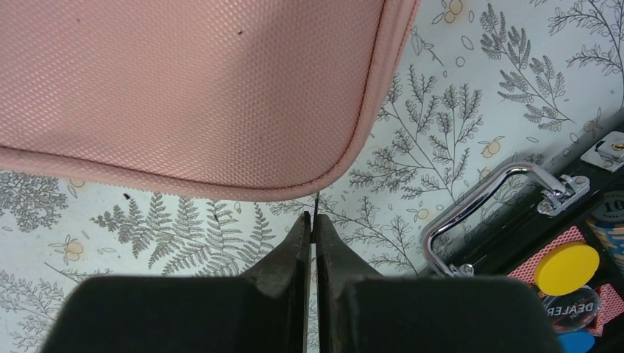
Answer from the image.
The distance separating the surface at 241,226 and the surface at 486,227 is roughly 19.4cm.
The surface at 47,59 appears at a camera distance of 9.4cm.
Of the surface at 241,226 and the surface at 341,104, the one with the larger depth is the surface at 241,226.
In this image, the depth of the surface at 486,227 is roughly 25.6cm.
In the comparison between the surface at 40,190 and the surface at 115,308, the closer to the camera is the surface at 115,308.
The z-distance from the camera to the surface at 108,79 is 9.9cm.
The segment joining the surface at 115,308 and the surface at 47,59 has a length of 10.0cm.
